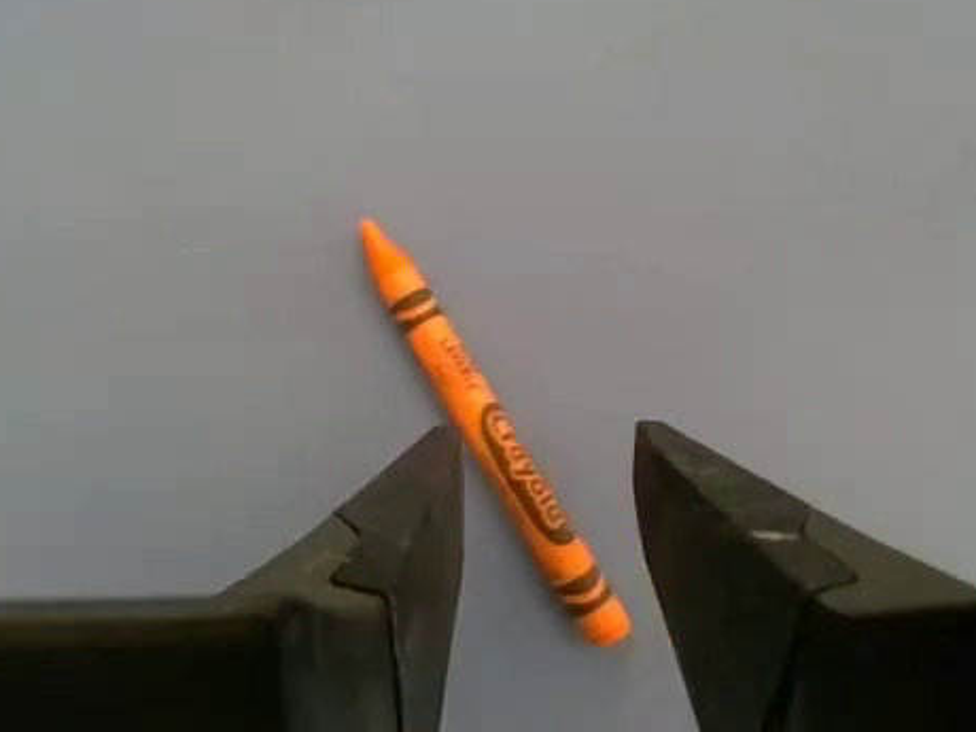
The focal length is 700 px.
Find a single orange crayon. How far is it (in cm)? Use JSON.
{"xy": [491, 433], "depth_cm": 12.8}
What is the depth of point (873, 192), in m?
0.167
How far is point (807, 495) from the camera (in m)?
0.142
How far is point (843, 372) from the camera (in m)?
0.151
